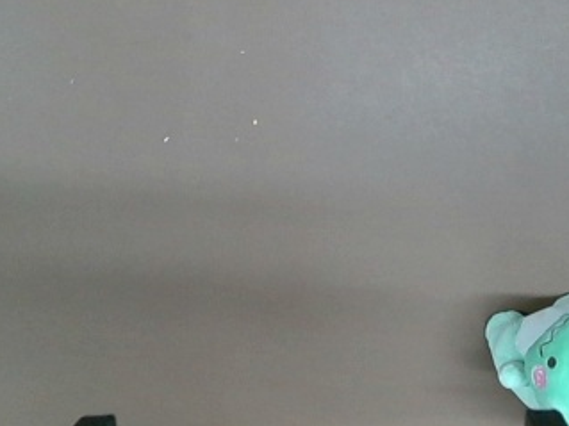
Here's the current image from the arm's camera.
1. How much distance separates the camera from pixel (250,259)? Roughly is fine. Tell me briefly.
Around 0.65 m.
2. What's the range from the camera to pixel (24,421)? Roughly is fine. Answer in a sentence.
I'd estimate 0.69 m.
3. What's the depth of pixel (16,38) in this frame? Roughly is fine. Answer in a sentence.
It's about 0.64 m away.
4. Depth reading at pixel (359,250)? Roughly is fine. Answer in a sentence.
Pixel (359,250) sits about 0.63 m away.
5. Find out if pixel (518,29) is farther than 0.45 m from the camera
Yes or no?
yes
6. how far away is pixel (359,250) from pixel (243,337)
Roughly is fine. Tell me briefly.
About 0.14 m apart.
